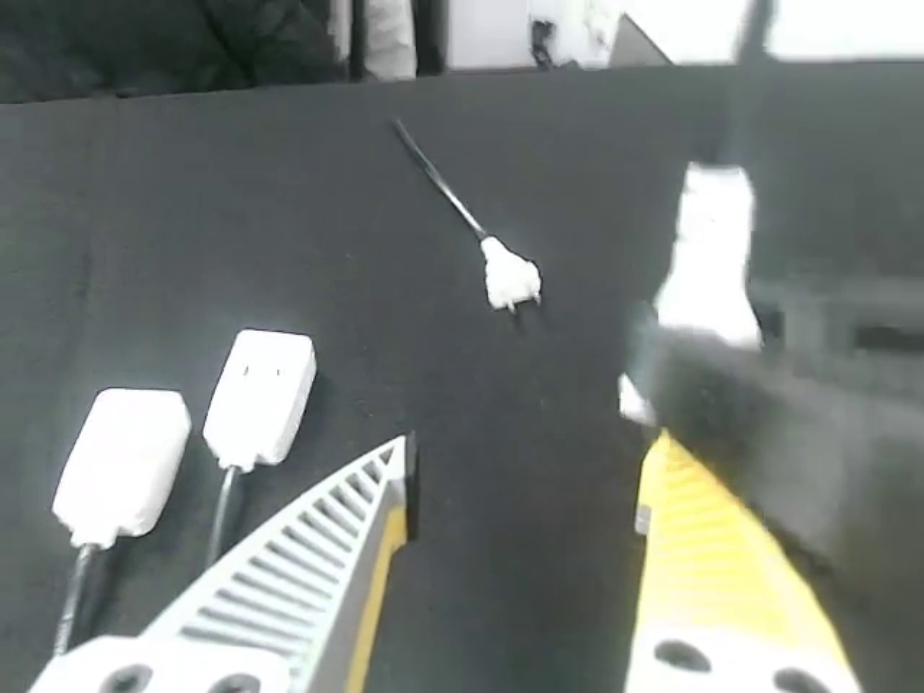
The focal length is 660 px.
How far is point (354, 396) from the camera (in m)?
0.268
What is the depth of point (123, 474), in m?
0.221
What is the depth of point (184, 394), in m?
0.263
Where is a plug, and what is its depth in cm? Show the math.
Position in the image: (511, 277)
Edge pixels: (486, 276), (536, 270)
Apparent size = sqrt((536 - 486)^2 + (276 - 270)^2) = 50 px
Physical size: about 2.4 cm
Distance = focal length * physical size / apparent size = 660 * 2.4 / 50 = 31.7 cm
